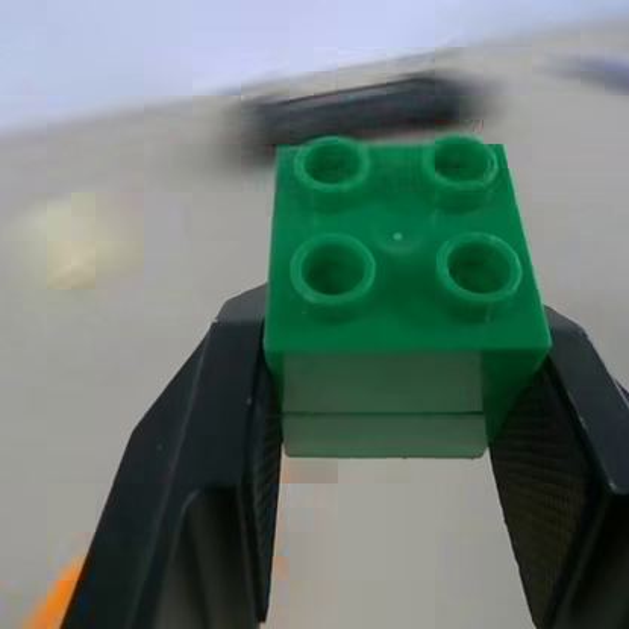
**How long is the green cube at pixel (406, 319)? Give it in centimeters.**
4.5 cm

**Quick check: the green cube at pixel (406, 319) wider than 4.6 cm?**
no

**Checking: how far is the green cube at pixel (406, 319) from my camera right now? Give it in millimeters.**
69 mm

